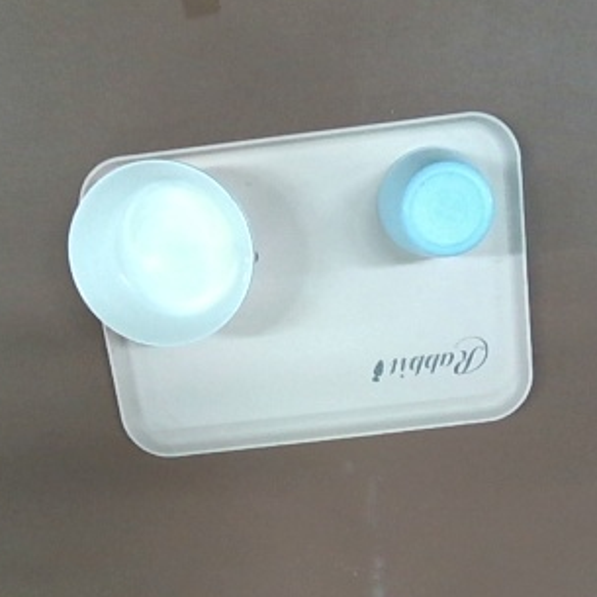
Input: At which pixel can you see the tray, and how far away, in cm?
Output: (333, 384), 56.6 cm
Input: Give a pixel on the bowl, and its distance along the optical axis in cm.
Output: (161, 253), 52.4 cm
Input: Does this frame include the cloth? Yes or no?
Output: no
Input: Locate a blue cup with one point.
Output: (441, 206)
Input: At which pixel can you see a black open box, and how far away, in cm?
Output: The camera can't see the black open box from here.
